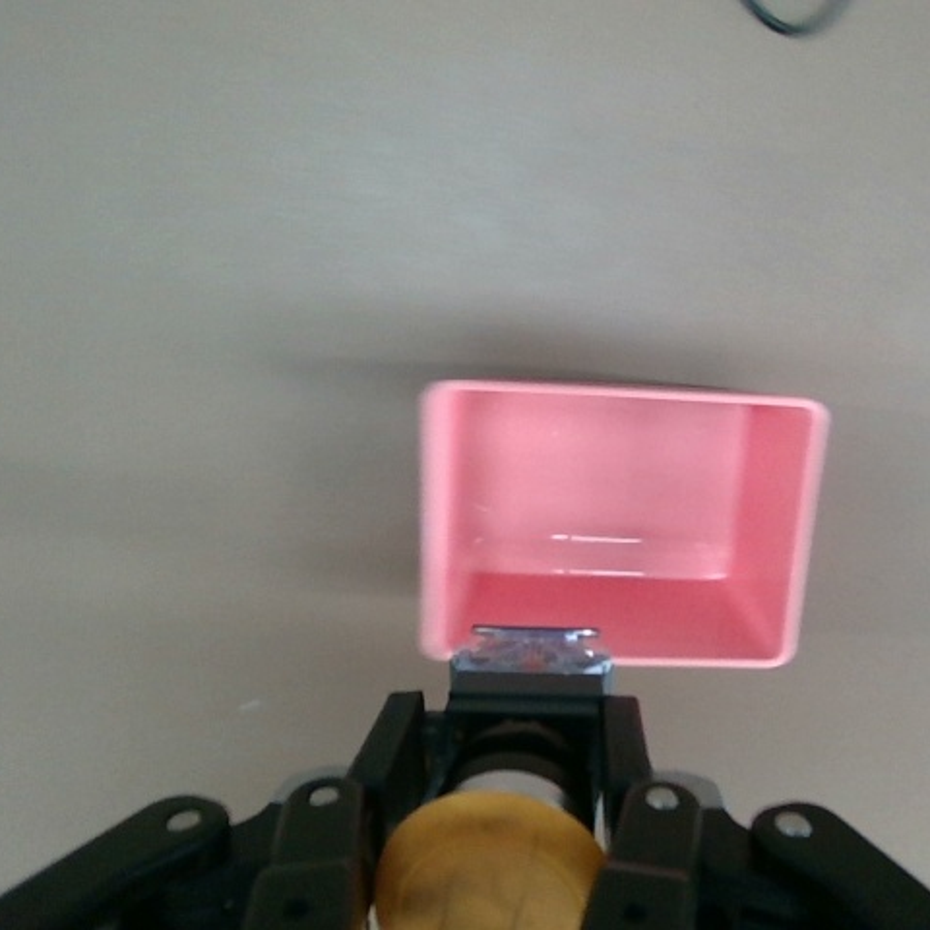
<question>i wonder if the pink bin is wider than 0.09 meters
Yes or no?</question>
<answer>yes</answer>
